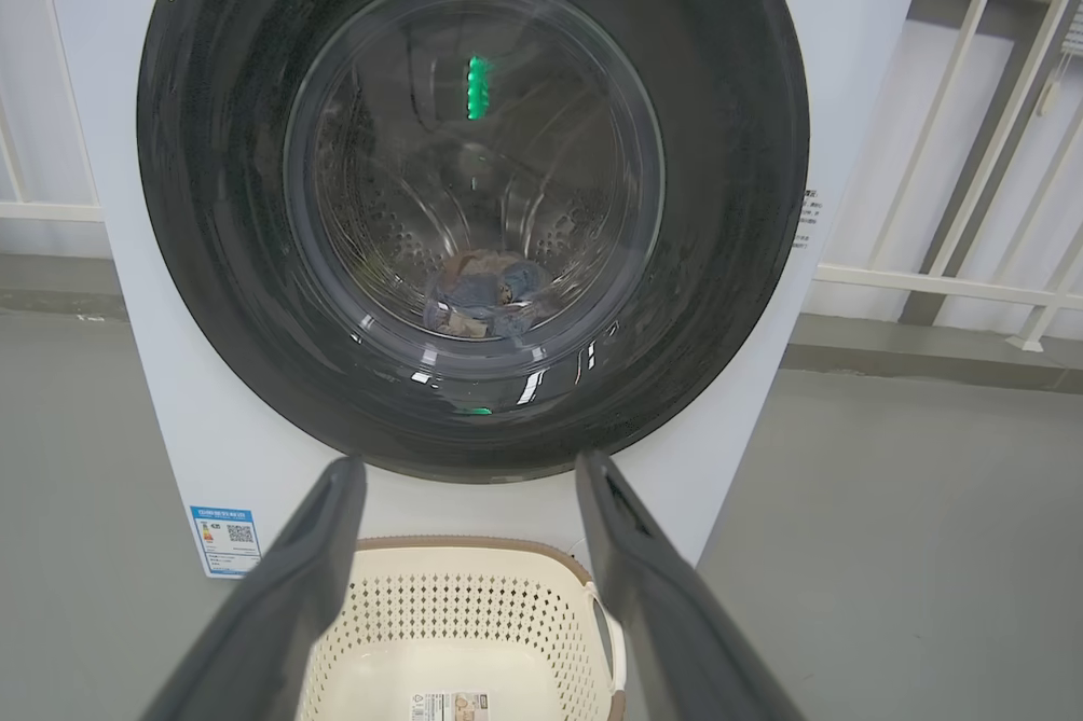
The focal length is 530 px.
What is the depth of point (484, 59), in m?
0.361
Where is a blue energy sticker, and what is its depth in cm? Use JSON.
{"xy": [225, 531], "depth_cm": 56.2}
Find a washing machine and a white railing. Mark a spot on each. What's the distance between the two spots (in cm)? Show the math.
Washing machine: at (470, 206), depth ≈ 43.1 cm
White railing: at (29, 208), depth ≈ 111.1 cm
Difference across the image ≈ 100.1 cm
Depth difference = 111.1 - 43.1 = 68.0 cm
Total distance = √(difference across the image² + depth difference²) = √(100.1² + 68.0²) = 121.0 cm
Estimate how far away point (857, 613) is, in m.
0.629
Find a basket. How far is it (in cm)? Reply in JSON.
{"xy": [466, 677], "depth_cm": 53.4}
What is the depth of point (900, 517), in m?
0.780
